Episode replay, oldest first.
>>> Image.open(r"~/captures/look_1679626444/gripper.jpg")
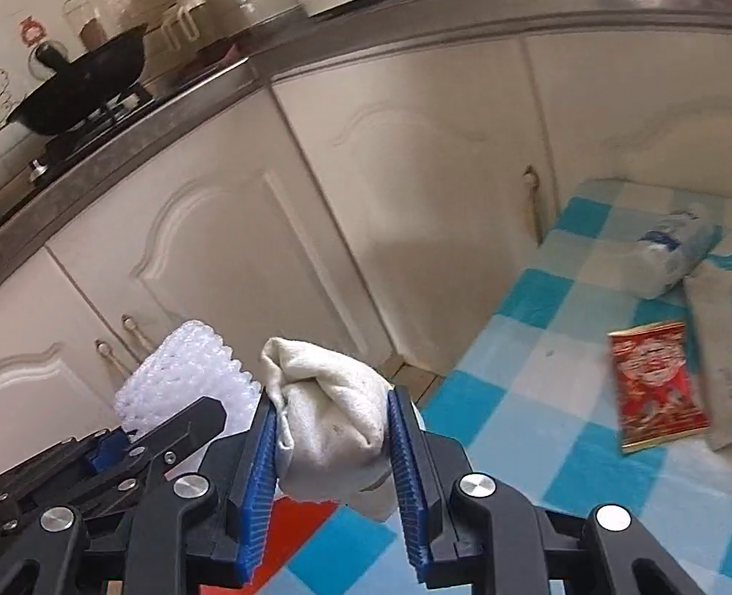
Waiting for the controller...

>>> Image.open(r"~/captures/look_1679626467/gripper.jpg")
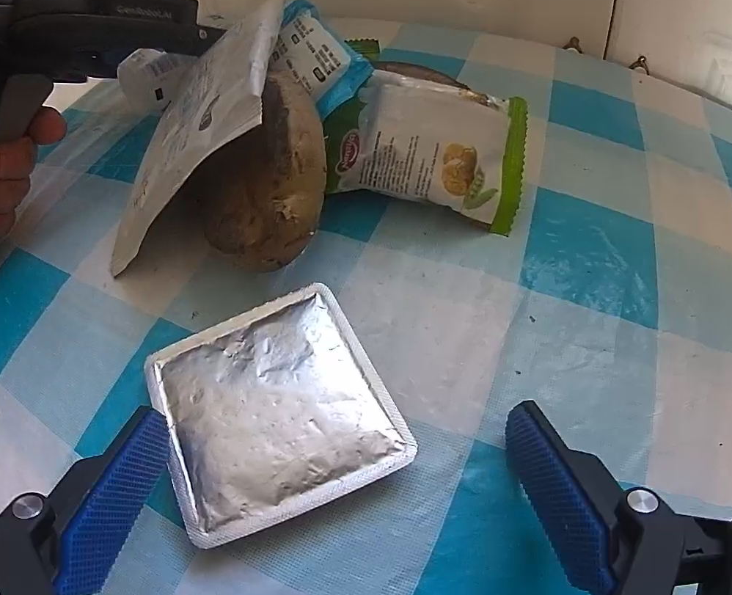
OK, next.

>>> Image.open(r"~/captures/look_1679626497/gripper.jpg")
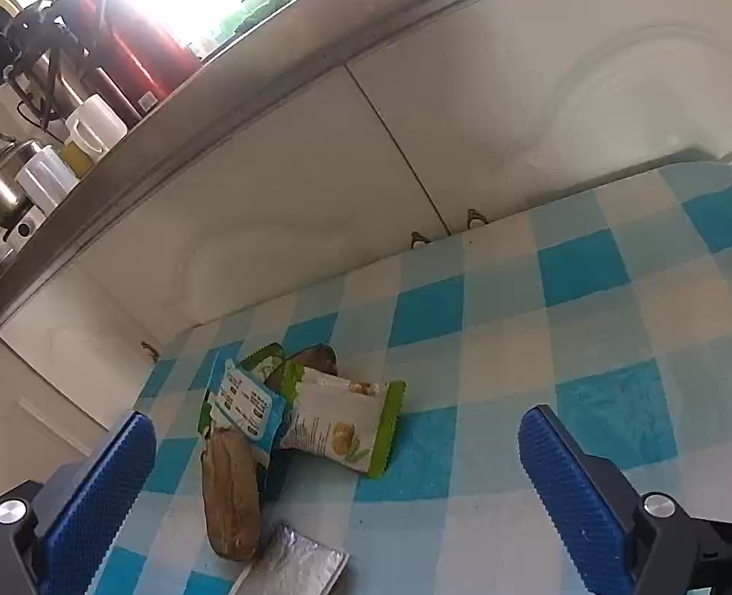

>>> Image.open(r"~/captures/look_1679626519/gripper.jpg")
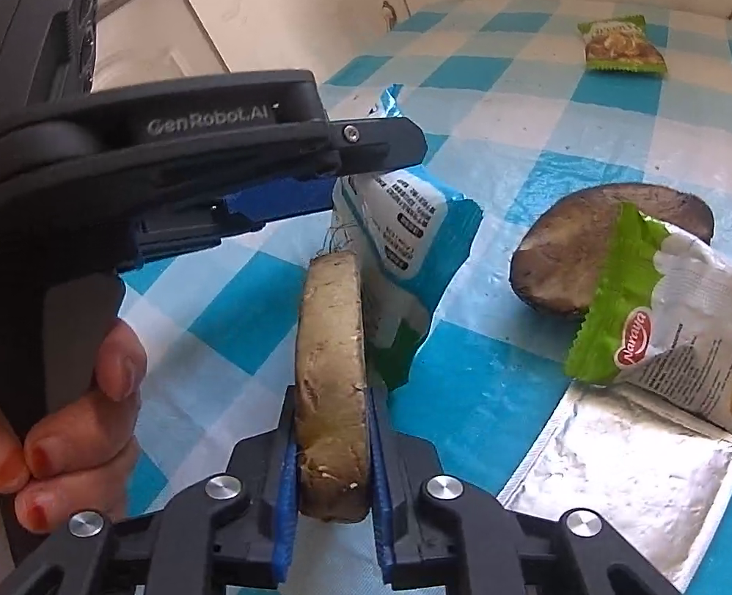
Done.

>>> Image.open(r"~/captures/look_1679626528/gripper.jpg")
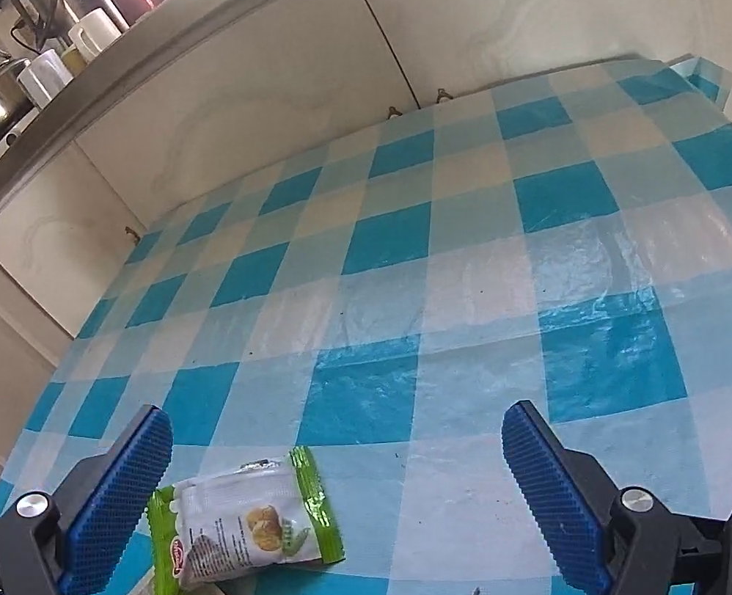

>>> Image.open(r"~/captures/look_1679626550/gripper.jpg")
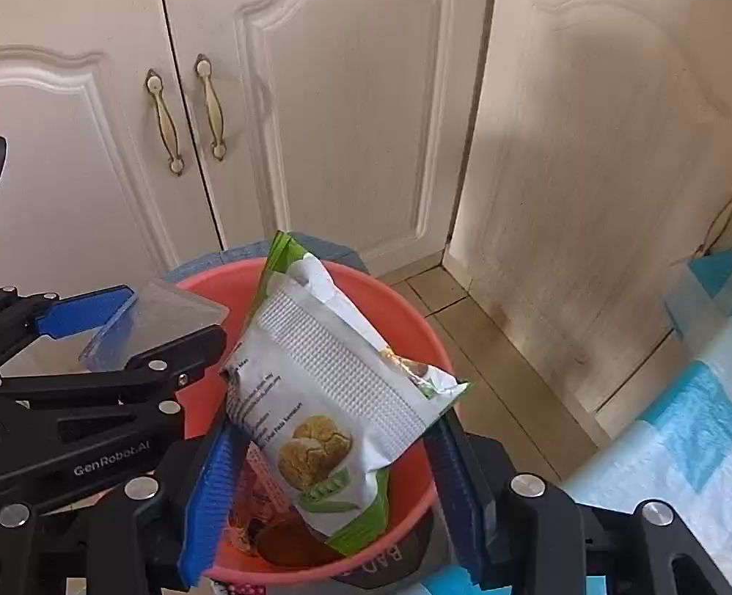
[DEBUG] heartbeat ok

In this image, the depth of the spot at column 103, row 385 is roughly 5.1 inches.
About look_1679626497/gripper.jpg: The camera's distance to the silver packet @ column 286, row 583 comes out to 7.5 inches.
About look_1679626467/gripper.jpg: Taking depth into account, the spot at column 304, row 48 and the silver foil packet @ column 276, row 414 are 5.8 inches apart.
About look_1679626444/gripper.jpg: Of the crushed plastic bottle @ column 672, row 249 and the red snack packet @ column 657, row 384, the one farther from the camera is the crushed plastic bottle.
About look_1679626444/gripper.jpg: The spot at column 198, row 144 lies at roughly 23.3 inches from the camera.
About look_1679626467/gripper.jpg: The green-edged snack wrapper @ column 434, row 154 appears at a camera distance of 6.1 inches.
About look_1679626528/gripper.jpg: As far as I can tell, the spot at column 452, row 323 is 8.3 inches from the camera.
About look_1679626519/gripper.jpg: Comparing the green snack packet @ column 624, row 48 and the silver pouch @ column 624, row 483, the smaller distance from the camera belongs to the silver pouch.
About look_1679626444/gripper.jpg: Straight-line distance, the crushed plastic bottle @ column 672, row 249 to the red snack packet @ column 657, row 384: 4.0 inches.
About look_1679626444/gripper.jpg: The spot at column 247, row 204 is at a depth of 26.6 inches.
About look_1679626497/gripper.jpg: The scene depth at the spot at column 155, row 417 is 16.0 inches.
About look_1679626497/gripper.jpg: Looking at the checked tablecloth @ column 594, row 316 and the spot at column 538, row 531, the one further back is the checked tablecloth @ column 594, row 316.
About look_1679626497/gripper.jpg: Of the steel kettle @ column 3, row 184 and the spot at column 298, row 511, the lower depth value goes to the spot at column 298, row 511.
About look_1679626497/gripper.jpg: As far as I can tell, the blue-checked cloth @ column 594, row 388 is 7.8 inches from the camera.
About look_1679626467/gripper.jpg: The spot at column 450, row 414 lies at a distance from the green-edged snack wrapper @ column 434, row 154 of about 3.5 inches.
